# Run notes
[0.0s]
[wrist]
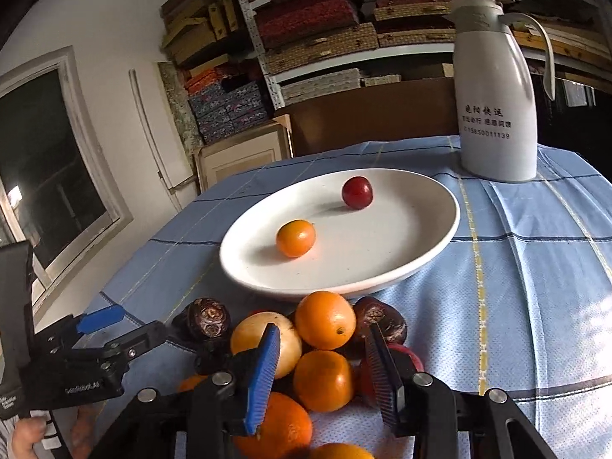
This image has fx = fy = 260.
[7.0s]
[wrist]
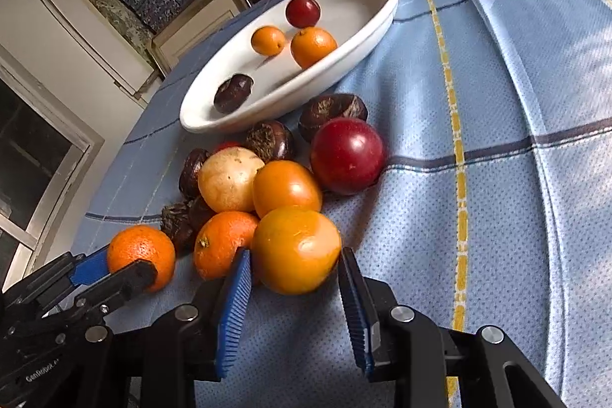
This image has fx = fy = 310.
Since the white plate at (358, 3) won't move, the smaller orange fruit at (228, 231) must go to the right in the image to meet it.
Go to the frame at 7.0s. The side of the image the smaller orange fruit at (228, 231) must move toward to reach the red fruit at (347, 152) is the right.
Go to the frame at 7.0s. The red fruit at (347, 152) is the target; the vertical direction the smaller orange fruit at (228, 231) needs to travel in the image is up.
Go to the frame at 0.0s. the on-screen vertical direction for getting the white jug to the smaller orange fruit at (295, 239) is down
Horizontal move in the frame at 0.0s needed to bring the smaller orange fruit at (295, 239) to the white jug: right.
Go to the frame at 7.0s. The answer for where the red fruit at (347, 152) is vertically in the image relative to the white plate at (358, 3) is down.
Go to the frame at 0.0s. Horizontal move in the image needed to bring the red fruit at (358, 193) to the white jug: right.
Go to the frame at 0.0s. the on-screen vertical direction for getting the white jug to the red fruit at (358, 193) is down
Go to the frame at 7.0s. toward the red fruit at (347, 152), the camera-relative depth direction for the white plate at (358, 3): closer
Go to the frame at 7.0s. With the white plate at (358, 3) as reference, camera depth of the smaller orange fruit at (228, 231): closer.
